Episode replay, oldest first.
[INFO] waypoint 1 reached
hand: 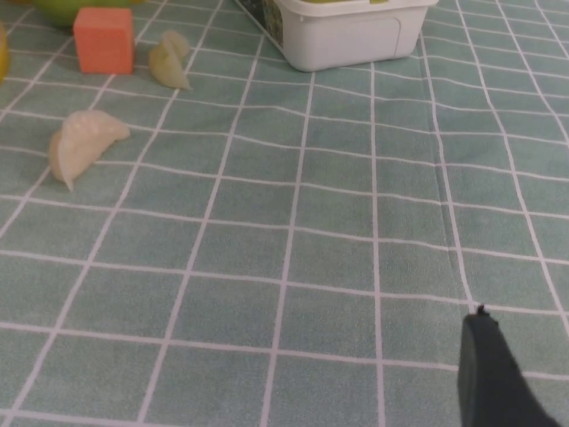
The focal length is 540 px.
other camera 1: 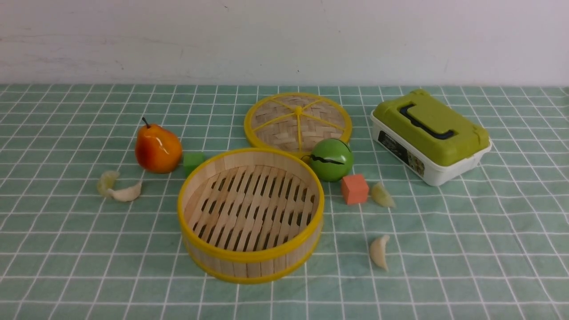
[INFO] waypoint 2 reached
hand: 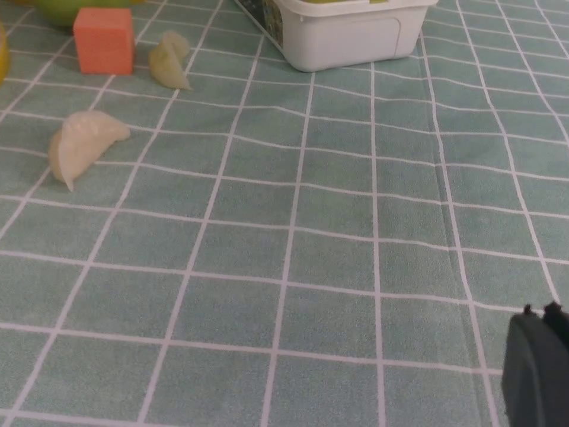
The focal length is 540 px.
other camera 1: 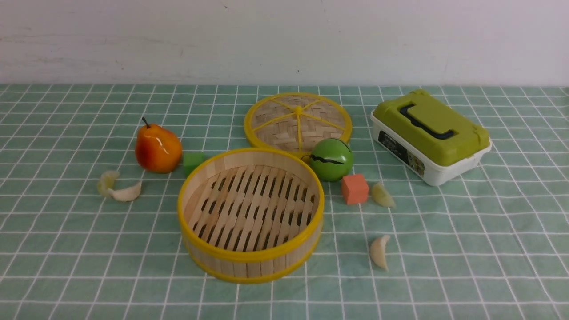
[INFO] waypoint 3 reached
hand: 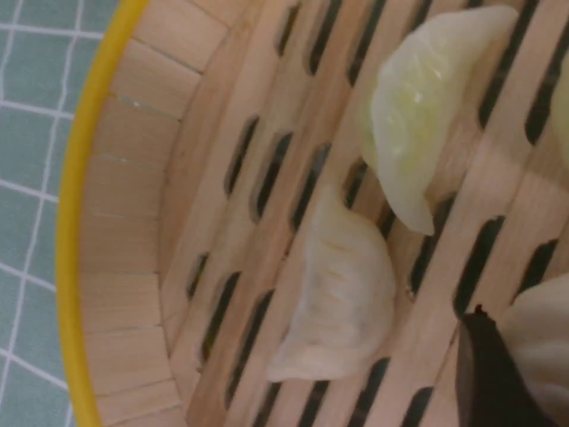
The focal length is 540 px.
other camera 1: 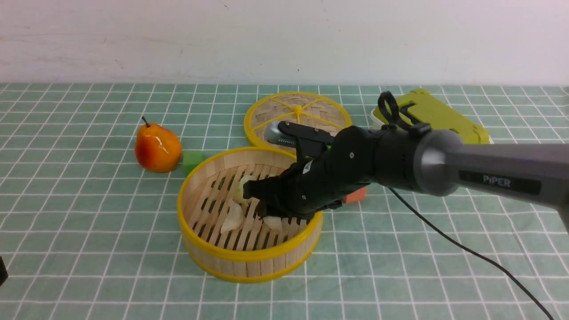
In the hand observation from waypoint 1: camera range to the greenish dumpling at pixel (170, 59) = 40 cm
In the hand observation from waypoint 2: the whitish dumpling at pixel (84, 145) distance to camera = 32 cm
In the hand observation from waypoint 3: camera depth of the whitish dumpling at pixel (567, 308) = 10 cm
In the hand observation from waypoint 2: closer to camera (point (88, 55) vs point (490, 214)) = point (490, 214)
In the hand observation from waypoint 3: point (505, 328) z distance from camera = 11 cm
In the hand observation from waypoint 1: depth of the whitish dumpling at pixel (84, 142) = 32 cm
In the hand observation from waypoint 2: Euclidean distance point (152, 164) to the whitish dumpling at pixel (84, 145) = 4 cm
